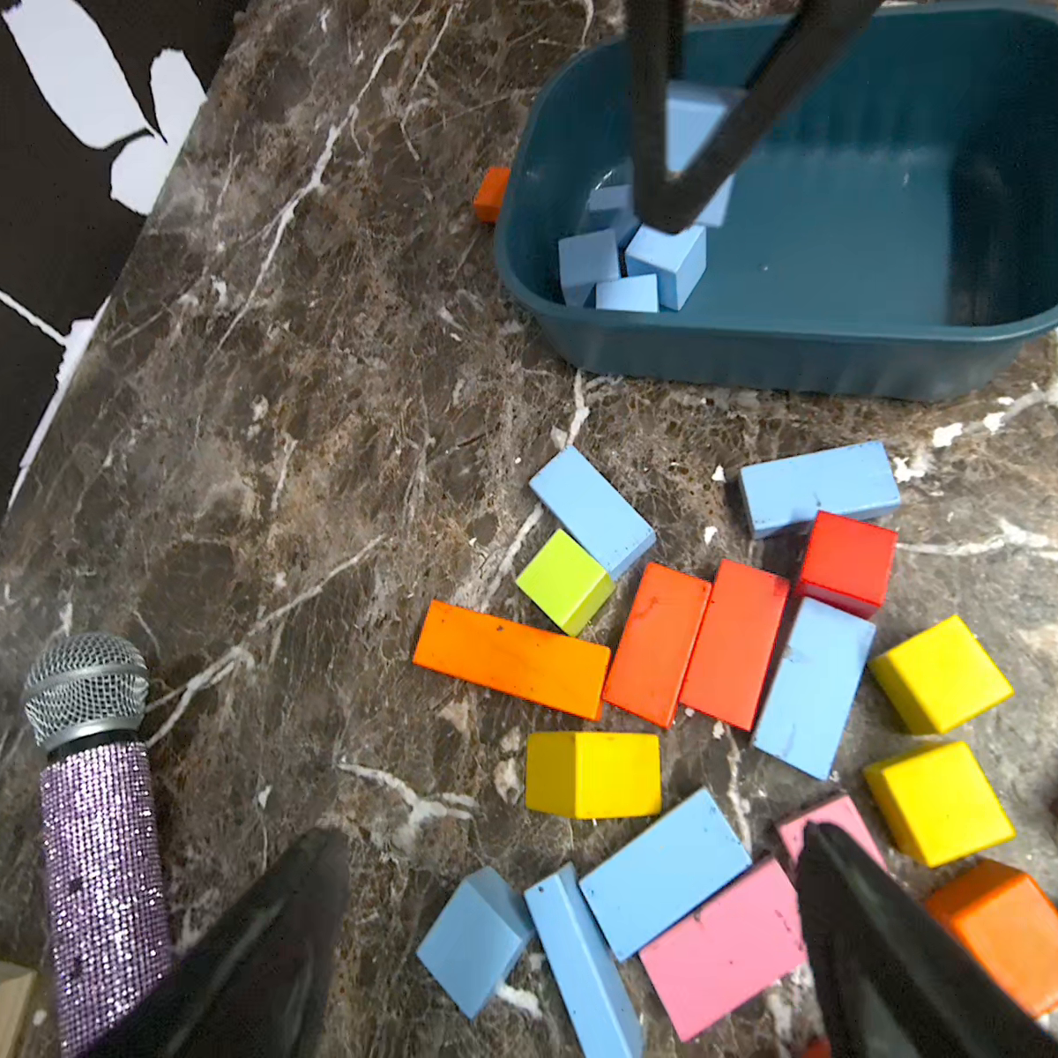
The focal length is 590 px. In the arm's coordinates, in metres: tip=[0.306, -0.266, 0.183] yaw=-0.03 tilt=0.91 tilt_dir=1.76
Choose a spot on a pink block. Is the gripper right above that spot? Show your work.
Pink block: pixel (731, 949)
Where the gripper would land: (666, 813)
Gap right in the image: about 0.019 m
Gap up in the image: about -0.040 m
Image right, in the arm's axes = (cos(yaw), sin(yaw)) = (cos(-0.03), sin(-0.03)) = (1.000, -0.030)
Image up, in the arm's axes = (-sin(yaw), cos(yaw)) = (0.030, 1.000)
Move = gap right * image right + gap up * image up = 0.019 * (1.000, -0.030) + (-0.040) * (0.030, 1.000) = (0.018, -0.041) m
New position = tip + move = (0.306, -0.266) + (0.018, -0.041) = (0.324, -0.307) m
Distance to move = sqrt(0.018^2 + (-0.041)^2) = 0.045 m
Lined up (within 0.02 m)? 0.045 >= 0.02, so no
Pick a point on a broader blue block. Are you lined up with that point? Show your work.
Broader blue block: pixel (666, 872)
Where the gripper would land: (666, 813)
Gap right in the image: about -0.001 m
Gap up in the image: about -0.018 m
Image right, in the arm's axes = (cos(yaw), sin(yaw)) = (cos(-0.03), sin(-0.03)) = (1.000, -0.030)
Image up, in the arm's axes = (-sin(yaw), cos(yaw)) = (0.030, 1.000)
Move = gap right * image right + gap up * image up = -0.001 * (1.000, -0.030) + (-0.018) * (0.030, 1.000) = (-0.002, -0.018) m
New position = tip + move = (0.306, -0.266) + (-0.002, -0.018) = (0.304, -0.284) m
Distance to move = sqrt((-0.002)^2 + (-0.018)^2) = 0.018 m
Lined up (within 0.02 m)? 0.018 < 0.02, so yes
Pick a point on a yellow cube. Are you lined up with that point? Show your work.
Yellow cube: pixel (937, 799)
Where the gripper would land: (666, 813)
Gap right in the image: about 0.090 m
Gap up in the image: about 0.005 m
Image right, in the arm's axes = (cos(yaw), sin(yaw)) = (cos(-0.03), sin(-0.03)) = (1.000, -0.030)
Image up, in the arm's axes = (-sin(yaw), cos(yaw)) = (0.030, 1.000)
Move = gap right * image right + gap up * image up = 0.090 * (1.000, -0.030) + 0.005 * (0.030, 1.000) = (0.090, 0.002) m
New position = tip + move = (0.306, -0.266) + (0.090, 0.002) = (0.396, -0.264) m
Distance to move = sqrt(0.090^2 + 0.002^2) = 0.090 m
Lined up (within 0.02 m)? 0.090 >= 0.02, so no
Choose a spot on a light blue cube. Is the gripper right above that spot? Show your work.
Light blue cube: pixel (479, 938)
Where the gripper would land: (666, 813)
Gap right in the image: about -0.069 m
Gap up in the image: about -0.038 m
Image right, in the arm's axes = (cos(yaw), sin(yaw)) = (cos(-0.03), sin(-0.03)) = (1.000, -0.030)
Image up, in the arm's axes = (-sin(yaw), cos(yaw)) = (0.030, 1.000)
Move = gap right * image right + gap up * image up = -0.069 * (1.000, -0.030) + (-0.038) * (0.030, 1.000) = (-0.070, -0.036) m
New position = tip + move = (0.306, -0.266) + (-0.070, -0.036) = (0.236, -0.302) m
Distance to move = sqrt((-0.070)^2 + (-0.036)^2) = 0.079 m
Lined up (within 0.02 m)? 0.079 >= 0.02, so no
